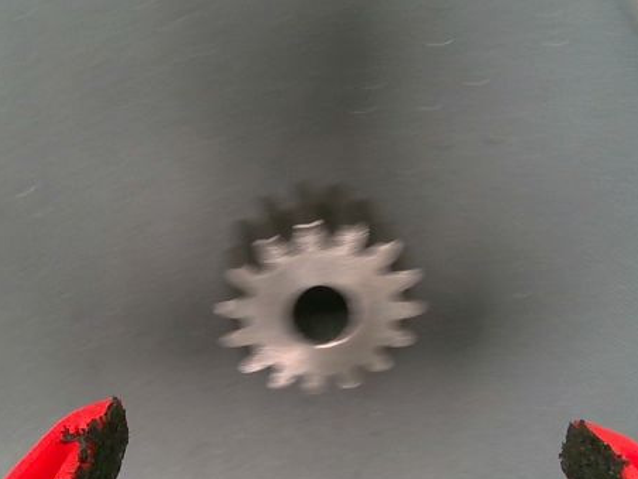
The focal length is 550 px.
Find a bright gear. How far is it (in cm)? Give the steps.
Location: (319, 307)
Edge pixels: (231, 318), (403, 295)
Span in the image = √((403 − 231)² + (318 − 295)²) = 174 px
True span ≈ 3.6 cm
Distance from the camera = focal length × true span ÷ span in the image = 550 × 3.6 ÷ 174 = 11.4 cm
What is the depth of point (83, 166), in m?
0.118
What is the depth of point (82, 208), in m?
0.122
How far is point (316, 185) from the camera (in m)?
0.124
